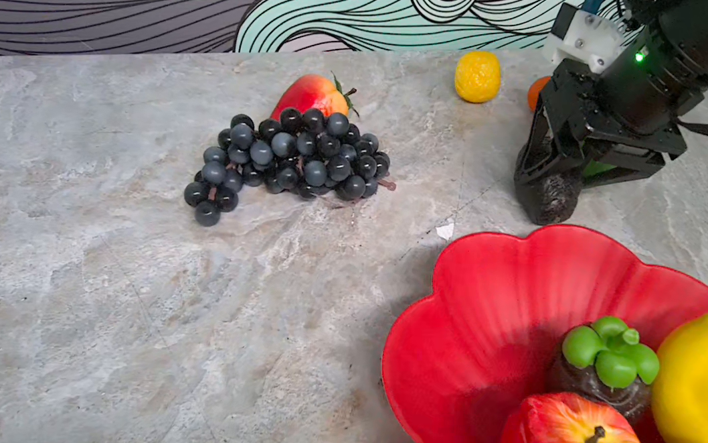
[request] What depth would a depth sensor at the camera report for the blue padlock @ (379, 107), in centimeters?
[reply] blue padlock not found
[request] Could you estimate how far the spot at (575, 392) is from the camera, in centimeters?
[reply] ~24.2 centimeters
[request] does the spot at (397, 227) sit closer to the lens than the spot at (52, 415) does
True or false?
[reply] false
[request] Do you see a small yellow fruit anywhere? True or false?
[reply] true
